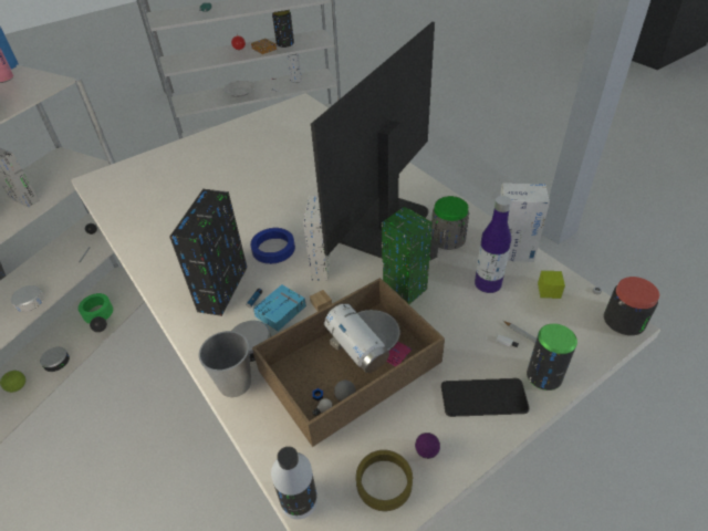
Please tell me whether the point at <358, 483> or the jar located at <450, 222> is farther from the camera.
A) the point at <358, 483> B) the jar located at <450, 222>
B) the jar located at <450, 222>
Please tell me whether the point at <284, 185> or the box located at <526, 218> is farther from the camera.
A) the box located at <526, 218> B) the point at <284, 185>
B) the point at <284, 185>
Please tell me whether the point at <160, 209> or the point at <693, 289> is farther from the camera.
A) the point at <693, 289> B) the point at <160, 209>
A) the point at <693, 289>
Please tell me whether the point at <453, 384> or the point at <642, 372> is farther from the camera.
A) the point at <642, 372> B) the point at <453, 384>
A) the point at <642, 372>
Does the point at <568, 162> fall at a range of less than 4 m from the camera?
A) No B) Yes
B) Yes
I want to know how far the box located at <526, 218> is from the point at <453, 384>.
A) 0.40 m B) 0.24 m C) 0.14 m D) 0.08 m
A) 0.40 m
Straight-line distance, the jar located at <450, 222> to the point at <160, 209>?
A) 1.44 m B) 0.77 m C) 0.22 m D) 0.41 m
B) 0.77 m
